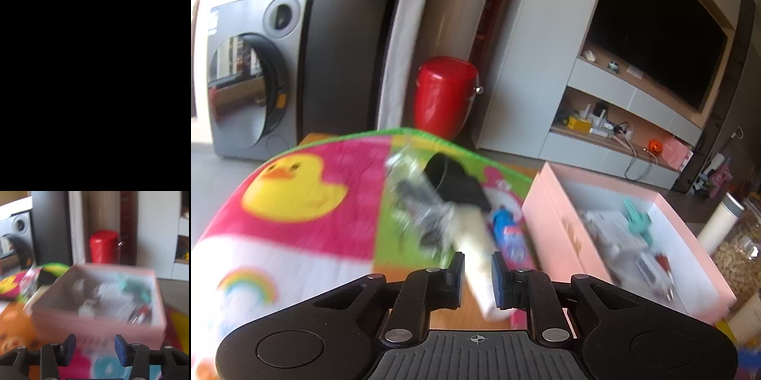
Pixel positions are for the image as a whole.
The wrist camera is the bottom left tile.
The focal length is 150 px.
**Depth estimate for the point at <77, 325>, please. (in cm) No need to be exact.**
19 cm

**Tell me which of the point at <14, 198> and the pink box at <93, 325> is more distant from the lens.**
the point at <14, 198>

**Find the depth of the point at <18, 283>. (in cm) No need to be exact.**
44 cm

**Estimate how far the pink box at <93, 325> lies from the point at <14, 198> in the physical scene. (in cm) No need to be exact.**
215 cm

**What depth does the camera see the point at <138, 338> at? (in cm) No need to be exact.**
18 cm

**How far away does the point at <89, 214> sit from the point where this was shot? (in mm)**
1336 mm

